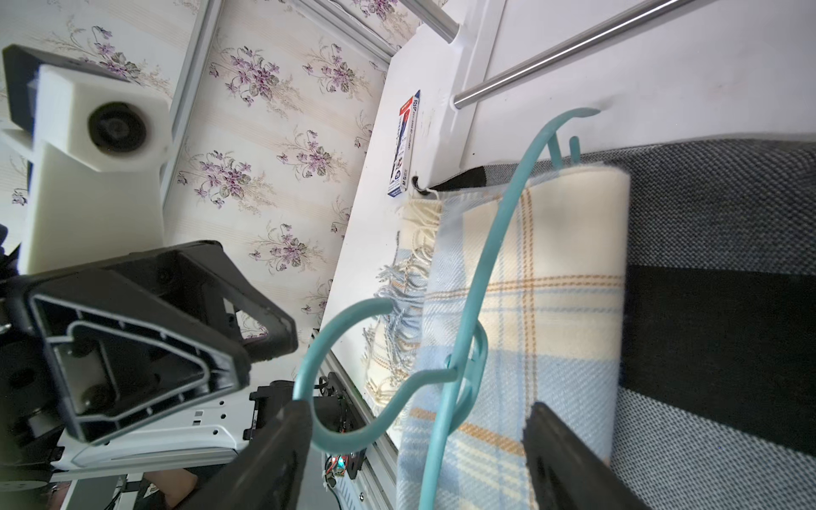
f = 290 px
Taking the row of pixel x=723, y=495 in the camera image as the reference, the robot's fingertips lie above it.
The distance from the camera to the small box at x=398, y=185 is 20 in.
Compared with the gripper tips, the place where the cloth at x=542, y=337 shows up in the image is higher.
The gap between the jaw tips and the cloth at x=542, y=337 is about 5 in.
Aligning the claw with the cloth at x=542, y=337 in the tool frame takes 4 in to the right and 2 in down.
